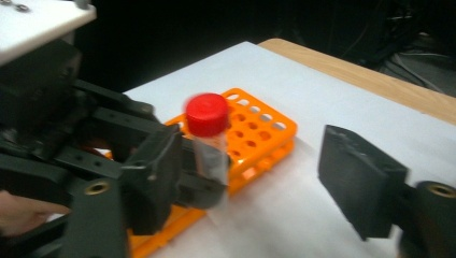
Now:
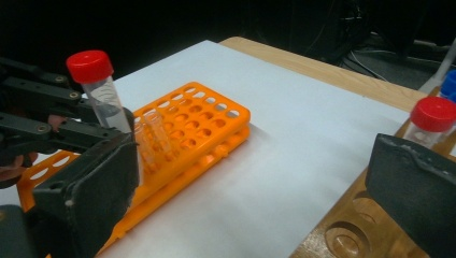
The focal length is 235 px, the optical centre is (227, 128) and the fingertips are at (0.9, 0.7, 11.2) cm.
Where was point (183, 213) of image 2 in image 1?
[223, 227]
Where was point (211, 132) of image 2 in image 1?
[256, 145]
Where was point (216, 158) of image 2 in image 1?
[259, 171]
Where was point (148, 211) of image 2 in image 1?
[190, 222]
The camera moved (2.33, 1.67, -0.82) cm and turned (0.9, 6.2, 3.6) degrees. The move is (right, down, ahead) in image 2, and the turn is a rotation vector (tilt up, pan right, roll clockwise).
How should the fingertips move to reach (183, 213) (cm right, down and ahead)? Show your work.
Same point in image 1: (223, 227)
Lens distortion: small
Without the rotation = (223, 227) rotated by (-0.9, -6.2, -3.6) degrees = (204, 233)
Parallax in x = 204 − 183 = 21 px
Pixels from centre = 204 − 227 = -23 px
Depth = (focal length × move right − pixels from centre × move ahead) ÷ parallax = (235 × 2.33 − (-23) × (-0.82)) ÷ 21 = (547.55 − 18.86) ÷ 21 = 528.69 ÷ 21 = 25.2 cm
Right of the camera = (x − centre x) × depth ÷ focal length = (183 − 227) × 25.2 ÷ 235 = -4.7 cm
Down from the camera = (y − centre y) × depth ÷ focal length = (213 − 128) × 25.2 ÷ 235 = 9.1 cm
Offset = (right, down, depth) − fingertips = (-4.7, 9.1, 25.2) − (0.9, 0.7, 11.2) = (-5.6, 8.4, 14.0) cm
Is that point where the fingertips would close? no
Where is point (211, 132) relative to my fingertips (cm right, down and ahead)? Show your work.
Same point in image 1: (256, 145)
Lens distortion: small
Without the rotation = (256, 145) rotated by (-0.9, -6.2, -3.6) degrees = (232, 148)
Parallax in x = 232 − 211 = 21 px
Pixels from centre = 232 − 227 = 5 px
Depth = (focal length × move right − pixels from centre × move ahead) ÷ parallax = (235 × 2.33 − 5 × (-0.82)) ÷ 21 = (547.55 − (-4.1)) ÷ 21 = 551.65 ÷ 21 = 26.3 cm
Right of the camera = (x − centre x) × depth ÷ focal length = (211 − 227) × 26.3 ÷ 235 = -1.8 cm
Down from the camera = (y − centre y) × depth ÷ focal length = (132 − 128) × 26.3 ÷ 235 = 0.4 cm
Offset = (right, down, depth) − fingertips = (-1.8, 0.4, 26.3) − (0.9, 0.7, 11.2) = (-2.7, -0.3, 15.1) cm
Is that point where the fingertips would close? no
